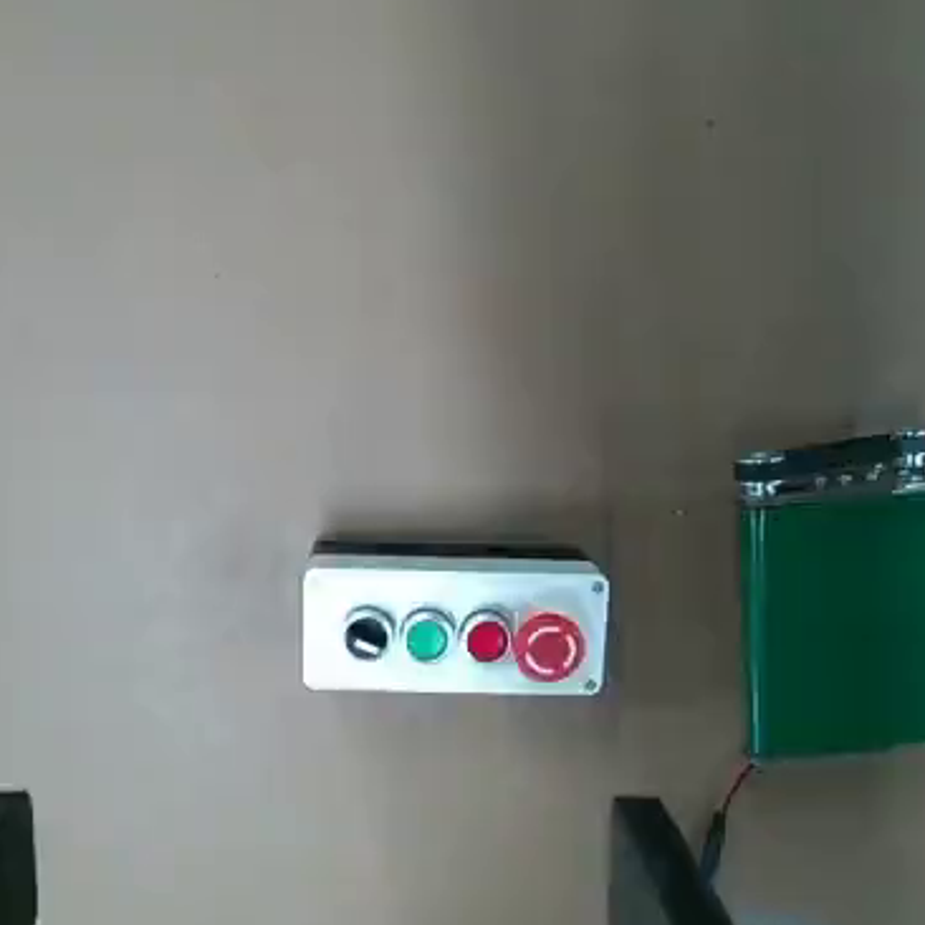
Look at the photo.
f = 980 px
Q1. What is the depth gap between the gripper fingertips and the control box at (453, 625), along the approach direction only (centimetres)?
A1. 38.4 centimeters

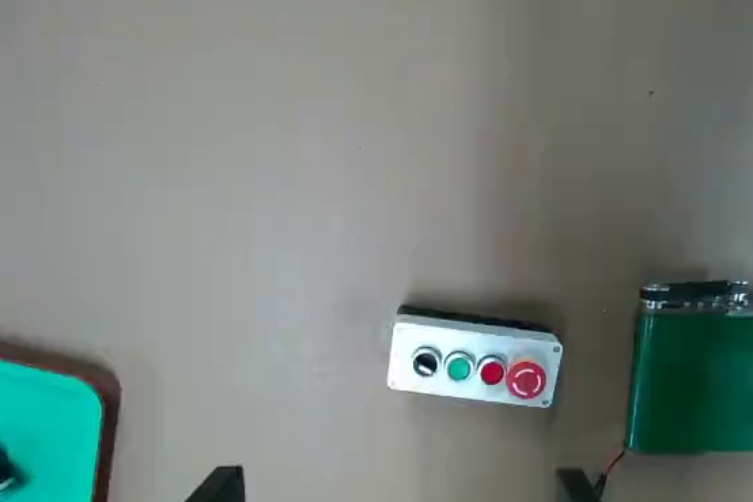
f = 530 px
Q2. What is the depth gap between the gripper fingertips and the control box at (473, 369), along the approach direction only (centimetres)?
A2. 36.2 centimeters

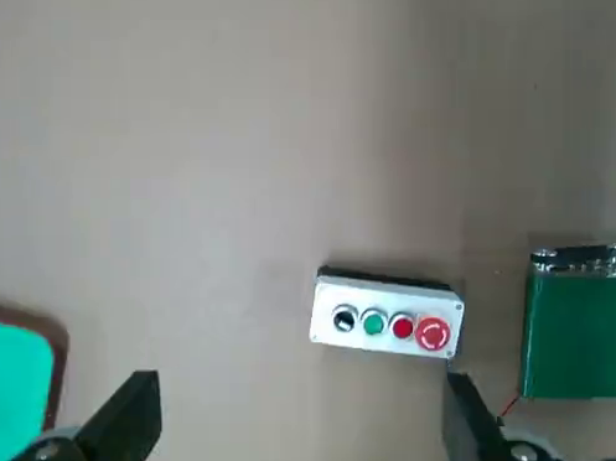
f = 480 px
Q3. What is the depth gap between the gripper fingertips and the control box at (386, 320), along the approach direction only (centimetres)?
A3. 37.4 centimeters

